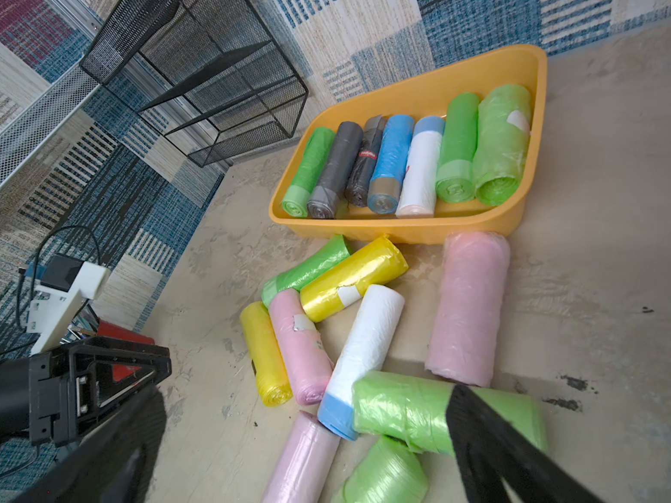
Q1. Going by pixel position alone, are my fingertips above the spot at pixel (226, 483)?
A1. yes

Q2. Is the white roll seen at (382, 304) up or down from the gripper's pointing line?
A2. down

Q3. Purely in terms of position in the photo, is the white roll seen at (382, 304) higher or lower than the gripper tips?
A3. higher

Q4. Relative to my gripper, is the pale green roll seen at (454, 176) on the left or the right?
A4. right

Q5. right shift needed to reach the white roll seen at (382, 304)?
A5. yes

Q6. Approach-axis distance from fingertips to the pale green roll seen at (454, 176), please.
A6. 10.7 inches

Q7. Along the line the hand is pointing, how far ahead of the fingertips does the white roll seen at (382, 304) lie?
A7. 7.7 inches

